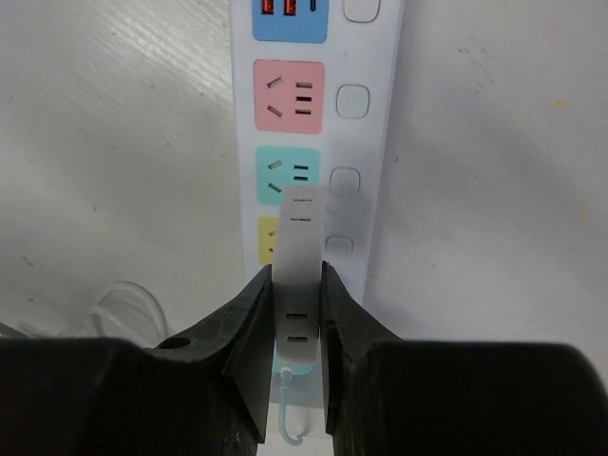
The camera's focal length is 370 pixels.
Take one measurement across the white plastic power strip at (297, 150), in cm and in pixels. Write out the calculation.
Real span ≈ 7.5 cm
Edge pixels: (238, 150), (383, 150)
Span in the image = 383 − 238 = 145 px
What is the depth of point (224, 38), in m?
0.198
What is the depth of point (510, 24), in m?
0.184
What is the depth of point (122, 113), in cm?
22.2
